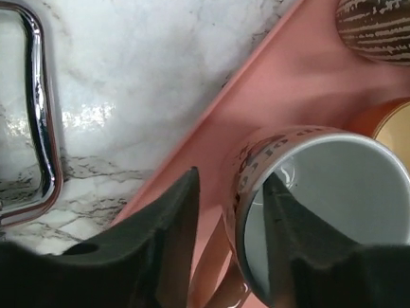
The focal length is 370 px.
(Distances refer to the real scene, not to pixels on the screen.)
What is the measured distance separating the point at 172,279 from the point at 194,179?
0.162 ft

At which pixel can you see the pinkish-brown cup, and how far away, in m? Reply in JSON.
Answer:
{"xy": [339, 195], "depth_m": 0.163}

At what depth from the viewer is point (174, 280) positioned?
0.306 ft

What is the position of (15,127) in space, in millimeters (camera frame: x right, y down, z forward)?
(-93, -13, 193)

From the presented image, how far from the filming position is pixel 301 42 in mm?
201

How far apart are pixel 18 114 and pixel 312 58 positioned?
6.19 inches

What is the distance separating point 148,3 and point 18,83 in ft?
0.246

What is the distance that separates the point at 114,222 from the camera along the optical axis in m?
0.196

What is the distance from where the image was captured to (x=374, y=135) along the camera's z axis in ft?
0.532

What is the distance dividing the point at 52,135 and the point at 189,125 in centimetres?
6.8

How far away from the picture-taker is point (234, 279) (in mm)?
147

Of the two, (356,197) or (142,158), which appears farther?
(142,158)

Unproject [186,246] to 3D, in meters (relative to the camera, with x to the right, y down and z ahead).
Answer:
(-0.005, 0.027, 0.112)

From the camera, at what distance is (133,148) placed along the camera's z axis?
0.203 meters

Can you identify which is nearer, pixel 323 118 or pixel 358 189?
pixel 358 189

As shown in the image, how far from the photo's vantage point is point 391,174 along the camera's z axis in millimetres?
129

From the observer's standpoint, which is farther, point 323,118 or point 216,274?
point 323,118

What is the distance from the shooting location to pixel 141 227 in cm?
9.3
